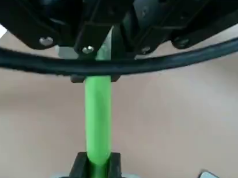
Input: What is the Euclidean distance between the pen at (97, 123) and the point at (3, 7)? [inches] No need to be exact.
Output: 3 inches
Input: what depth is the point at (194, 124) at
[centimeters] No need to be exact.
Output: 54 centimeters
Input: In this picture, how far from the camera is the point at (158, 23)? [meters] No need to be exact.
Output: 0.08 meters
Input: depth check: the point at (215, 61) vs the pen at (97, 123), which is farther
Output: The point at (215, 61)
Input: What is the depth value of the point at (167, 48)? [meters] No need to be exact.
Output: 0.60 meters
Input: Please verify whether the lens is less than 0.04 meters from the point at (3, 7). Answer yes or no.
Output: No
